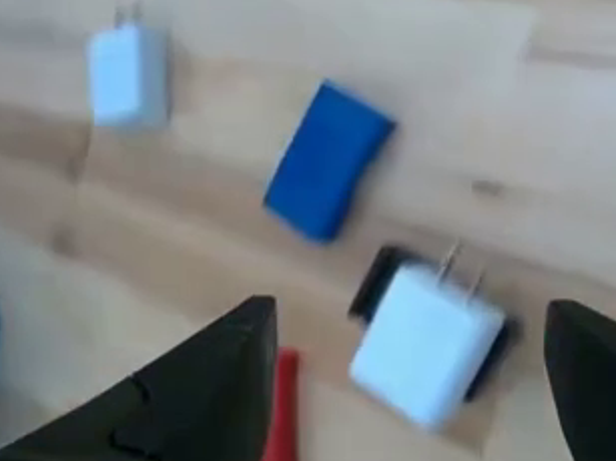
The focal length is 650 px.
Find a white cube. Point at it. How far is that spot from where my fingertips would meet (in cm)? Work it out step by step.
Where the fingertips would meet: at (415, 325), depth ≈ 10.9 cm
White cube: at (426, 341), depth ≈ 22.7 cm
Forward = object depth − fingertip depth = 22.7 − 10.9 = 11.8 cm
Right of the fingertips ≈ 1.5 cm
Down from the fingertips ≈ 2.6 cm
Total distance = √(forward² + right² + down²) = √(11.8² + 1.5² + 2.6²) = 12.2 cm
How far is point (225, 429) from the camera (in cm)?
7.7
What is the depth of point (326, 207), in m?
0.28
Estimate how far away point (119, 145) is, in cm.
36.3
